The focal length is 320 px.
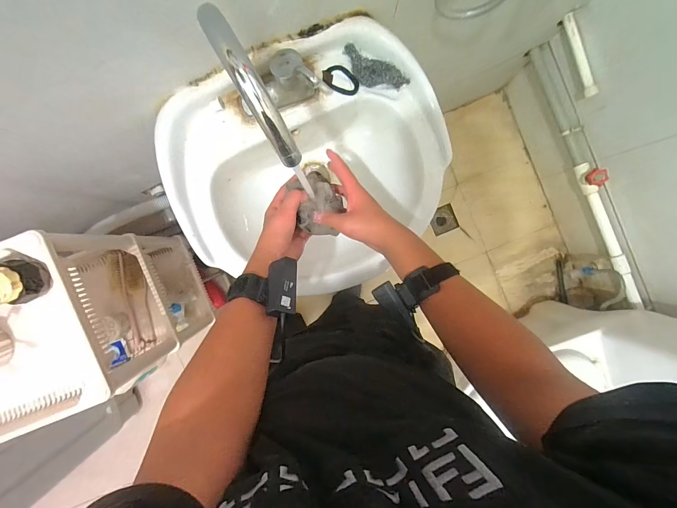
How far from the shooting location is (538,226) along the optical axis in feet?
4.079

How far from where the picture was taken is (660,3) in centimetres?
71.4

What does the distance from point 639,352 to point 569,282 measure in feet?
1.530

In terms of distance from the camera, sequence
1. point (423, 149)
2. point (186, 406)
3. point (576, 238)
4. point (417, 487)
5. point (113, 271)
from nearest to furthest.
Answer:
point (417, 487)
point (186, 406)
point (423, 149)
point (113, 271)
point (576, 238)

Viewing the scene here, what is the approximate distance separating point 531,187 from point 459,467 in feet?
4.245

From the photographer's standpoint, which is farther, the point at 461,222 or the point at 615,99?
the point at 461,222

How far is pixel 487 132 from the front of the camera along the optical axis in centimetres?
120.6

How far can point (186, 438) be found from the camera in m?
0.256

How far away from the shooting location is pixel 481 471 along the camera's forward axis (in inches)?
7.13

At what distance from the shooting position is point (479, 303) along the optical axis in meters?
0.347

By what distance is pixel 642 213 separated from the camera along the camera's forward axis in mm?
950

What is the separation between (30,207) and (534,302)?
1551 millimetres

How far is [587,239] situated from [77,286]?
4.723 feet

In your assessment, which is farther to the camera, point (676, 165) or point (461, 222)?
point (461, 222)

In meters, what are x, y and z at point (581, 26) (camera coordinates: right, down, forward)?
(0.648, -0.604, 0.849)

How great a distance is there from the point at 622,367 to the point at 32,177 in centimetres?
139.3

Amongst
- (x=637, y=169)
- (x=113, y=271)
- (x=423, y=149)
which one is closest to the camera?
(x=423, y=149)

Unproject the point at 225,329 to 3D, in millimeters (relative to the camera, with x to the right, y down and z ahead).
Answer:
(-122, 82, 343)

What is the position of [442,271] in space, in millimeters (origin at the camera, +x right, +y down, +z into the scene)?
(135, 23, 414)

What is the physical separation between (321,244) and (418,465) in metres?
0.437

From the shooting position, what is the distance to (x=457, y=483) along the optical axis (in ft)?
0.593

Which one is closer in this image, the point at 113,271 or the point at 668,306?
the point at 113,271

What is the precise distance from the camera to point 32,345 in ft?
1.934
